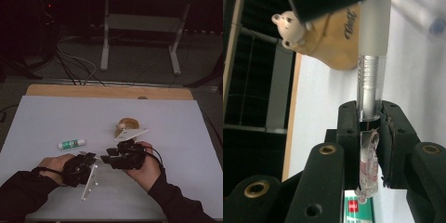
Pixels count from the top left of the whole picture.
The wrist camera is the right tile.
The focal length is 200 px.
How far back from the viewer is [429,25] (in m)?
0.152

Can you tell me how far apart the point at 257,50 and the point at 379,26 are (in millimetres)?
1778

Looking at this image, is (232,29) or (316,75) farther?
(232,29)

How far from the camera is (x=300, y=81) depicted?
0.423m

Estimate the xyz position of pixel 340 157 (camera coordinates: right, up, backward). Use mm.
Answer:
(2, -15, -67)

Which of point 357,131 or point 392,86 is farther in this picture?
point 392,86

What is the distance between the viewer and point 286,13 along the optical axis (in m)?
0.191

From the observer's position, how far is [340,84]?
282 millimetres

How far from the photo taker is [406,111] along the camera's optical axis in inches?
6.87

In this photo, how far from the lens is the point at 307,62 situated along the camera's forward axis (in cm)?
40.7

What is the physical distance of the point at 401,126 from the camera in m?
0.081

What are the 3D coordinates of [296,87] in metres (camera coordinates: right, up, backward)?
(-0.092, 0.059, -0.506)

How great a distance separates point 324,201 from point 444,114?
12.8 centimetres

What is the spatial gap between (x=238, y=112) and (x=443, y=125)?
5.409 ft

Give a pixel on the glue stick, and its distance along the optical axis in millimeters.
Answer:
(359, 209), 181 millimeters

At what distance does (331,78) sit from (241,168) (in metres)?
1.554

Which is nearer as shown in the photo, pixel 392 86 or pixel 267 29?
pixel 392 86

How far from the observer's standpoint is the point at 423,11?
6.31 inches
